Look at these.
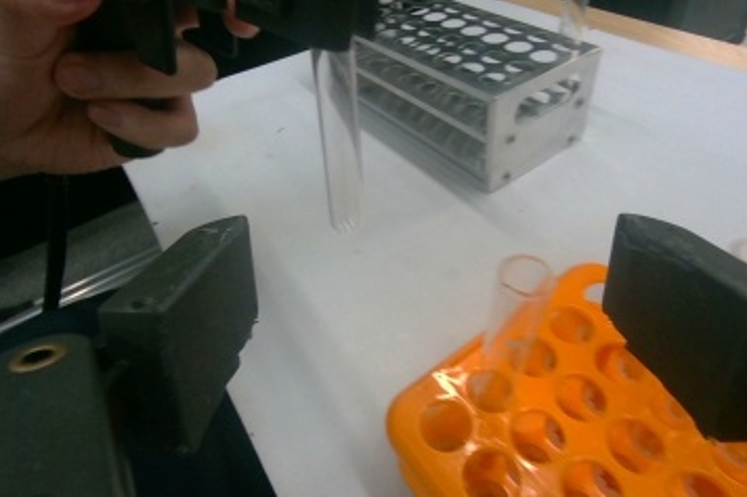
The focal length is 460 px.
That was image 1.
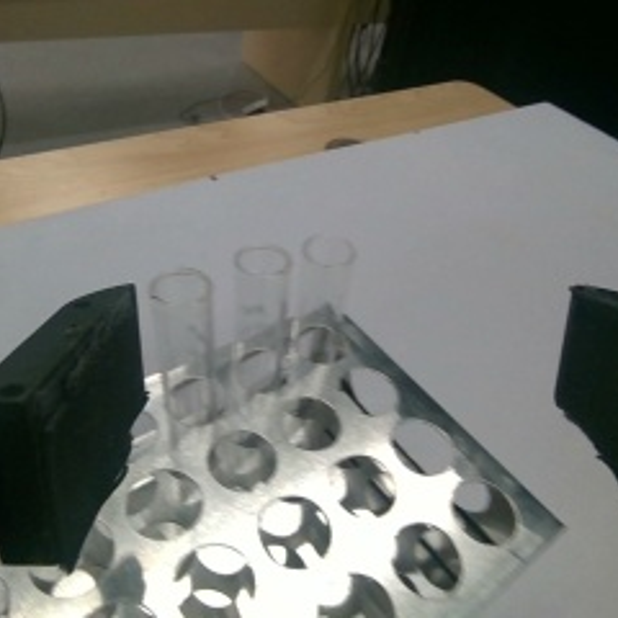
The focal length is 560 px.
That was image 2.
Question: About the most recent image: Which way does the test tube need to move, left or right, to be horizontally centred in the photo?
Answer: right

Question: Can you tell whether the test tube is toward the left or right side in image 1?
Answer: right

